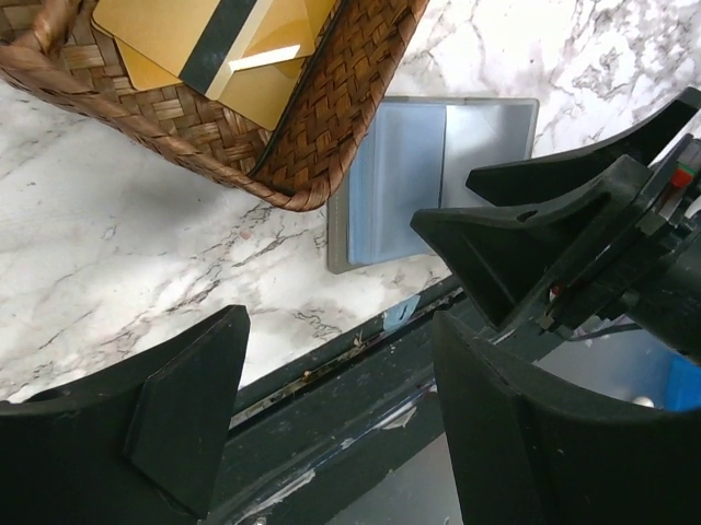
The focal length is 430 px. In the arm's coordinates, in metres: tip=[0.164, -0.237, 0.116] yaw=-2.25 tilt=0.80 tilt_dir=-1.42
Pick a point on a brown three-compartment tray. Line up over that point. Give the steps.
Brown three-compartment tray: pixel (64, 79)
Going straight down, the gripper lands at: (231, 254)
Gap right in the image ≈ -0.064 m
Gap up in the image ≈ 0.077 m
Image right, in the arm's axes = (cos(yaw), sin(yaw)) = (cos(-2.25), sin(-2.25)) = (-0.628, -0.778)
Image up, in the arm's axes = (-sin(yaw), cos(yaw)) = (0.778, -0.628)
Move = gap right * image right + gap up * image up = -0.064 * (-0.628, -0.778) + 0.077 * (0.778, -0.628) = (0.100, 0.001) m
Target = tip + move = (0.164, -0.237) + (0.100, 0.001) = (0.264, -0.236) m
Distance to move = sqrt(0.100^2 + 0.001^2) = 0.100 m
Lined up to begin with (within 0.02 m)? 0.100 >= 0.02, so no
